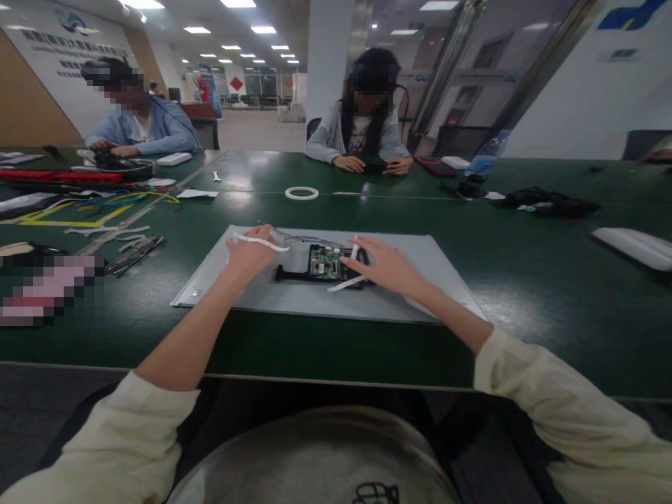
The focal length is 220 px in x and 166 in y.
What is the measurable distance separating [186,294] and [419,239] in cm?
47.8

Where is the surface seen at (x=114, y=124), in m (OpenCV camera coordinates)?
(-1.241, -0.958, 0.981)

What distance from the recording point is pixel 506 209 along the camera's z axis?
747mm

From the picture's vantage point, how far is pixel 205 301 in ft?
0.832

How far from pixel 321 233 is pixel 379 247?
0.165 metres

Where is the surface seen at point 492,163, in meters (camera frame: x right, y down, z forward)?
(0.605, -0.466, 0.946)

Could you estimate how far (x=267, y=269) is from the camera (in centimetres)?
36.7

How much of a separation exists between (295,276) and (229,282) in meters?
0.114

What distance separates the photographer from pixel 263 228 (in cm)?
37.0

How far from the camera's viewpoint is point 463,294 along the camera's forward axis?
393 millimetres

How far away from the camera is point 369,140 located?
1164 mm

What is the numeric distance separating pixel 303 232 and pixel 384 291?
0.232 m

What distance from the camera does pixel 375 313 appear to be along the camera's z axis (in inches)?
12.94

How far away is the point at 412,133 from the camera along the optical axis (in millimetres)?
2981

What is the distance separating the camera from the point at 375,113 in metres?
1.046

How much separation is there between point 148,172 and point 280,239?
707 mm

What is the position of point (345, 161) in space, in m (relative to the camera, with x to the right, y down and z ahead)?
(0.037, -0.489, 0.878)

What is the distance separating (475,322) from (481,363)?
5.5cm
